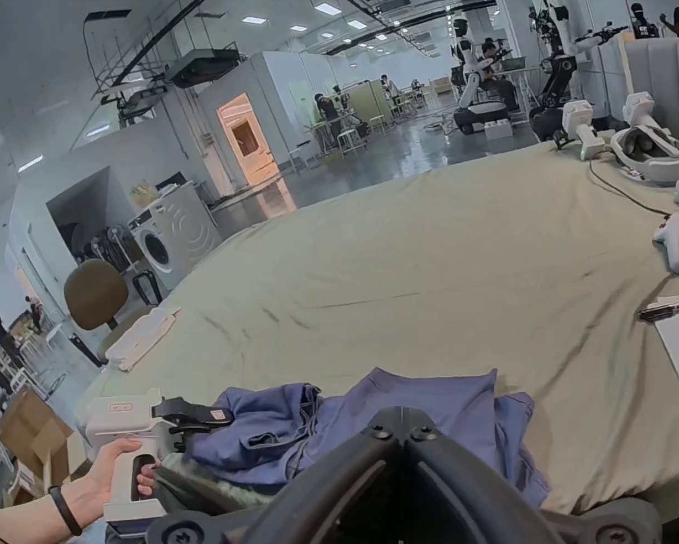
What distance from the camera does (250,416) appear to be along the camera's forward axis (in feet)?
1.320

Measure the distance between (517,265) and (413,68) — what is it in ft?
23.923

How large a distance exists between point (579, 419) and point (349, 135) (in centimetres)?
623.5

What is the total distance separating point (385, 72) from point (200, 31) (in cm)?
451.8

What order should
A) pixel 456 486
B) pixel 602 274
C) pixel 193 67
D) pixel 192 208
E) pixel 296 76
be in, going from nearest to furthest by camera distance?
1. pixel 456 486
2. pixel 602 274
3. pixel 192 208
4. pixel 193 67
5. pixel 296 76

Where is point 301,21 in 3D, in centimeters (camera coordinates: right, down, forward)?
(-120.5, -579.7, 589.6)

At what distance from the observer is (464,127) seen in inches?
139.89

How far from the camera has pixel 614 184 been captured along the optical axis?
52.0cm

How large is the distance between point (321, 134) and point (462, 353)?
271.04 inches

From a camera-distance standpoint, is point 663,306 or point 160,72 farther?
point 160,72

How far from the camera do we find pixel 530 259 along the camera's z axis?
462 mm

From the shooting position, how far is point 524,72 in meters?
2.902

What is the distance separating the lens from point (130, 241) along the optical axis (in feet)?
21.090

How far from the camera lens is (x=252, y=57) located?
5.946 metres

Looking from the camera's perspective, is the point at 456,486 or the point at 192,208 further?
the point at 192,208

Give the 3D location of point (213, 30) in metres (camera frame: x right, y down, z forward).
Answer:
(-3.250, -5.458, 5.615)

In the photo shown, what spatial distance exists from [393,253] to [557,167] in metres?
0.563

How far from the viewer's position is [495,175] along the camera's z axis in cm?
83.5

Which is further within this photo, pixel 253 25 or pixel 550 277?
pixel 253 25

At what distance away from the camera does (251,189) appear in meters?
6.854

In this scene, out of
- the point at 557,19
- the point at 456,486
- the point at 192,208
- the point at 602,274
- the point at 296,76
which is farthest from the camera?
the point at 296,76

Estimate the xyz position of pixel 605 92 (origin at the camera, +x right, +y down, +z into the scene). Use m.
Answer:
(2.653, -1.937, 2.078)

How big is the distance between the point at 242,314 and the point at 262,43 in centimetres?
798.3
